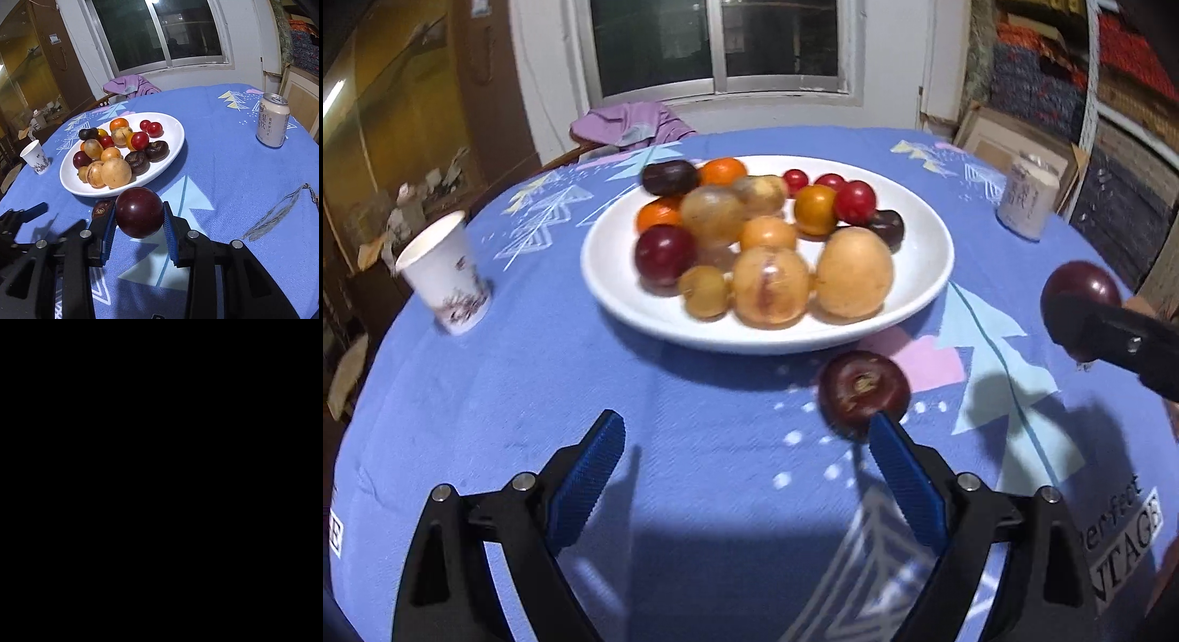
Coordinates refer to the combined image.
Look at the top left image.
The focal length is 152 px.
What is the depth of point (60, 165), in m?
0.378
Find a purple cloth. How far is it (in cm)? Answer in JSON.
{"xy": [132, 84], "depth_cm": 100.1}
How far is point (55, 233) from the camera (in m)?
0.212
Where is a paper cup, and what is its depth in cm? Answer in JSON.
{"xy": [36, 157], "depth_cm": 34.5}
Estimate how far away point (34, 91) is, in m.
1.161
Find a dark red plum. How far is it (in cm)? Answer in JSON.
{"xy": [139, 212], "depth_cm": 9.9}
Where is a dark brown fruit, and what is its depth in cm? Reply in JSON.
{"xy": [101, 208], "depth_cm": 20.2}
